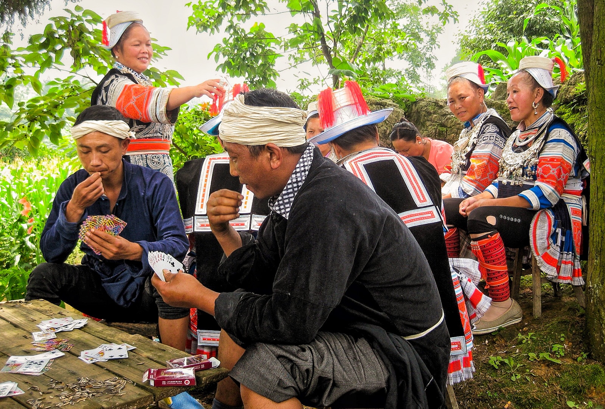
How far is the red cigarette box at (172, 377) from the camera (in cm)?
185.9
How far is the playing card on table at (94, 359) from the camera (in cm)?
206.4
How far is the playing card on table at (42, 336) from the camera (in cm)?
234.6
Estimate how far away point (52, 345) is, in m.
2.238
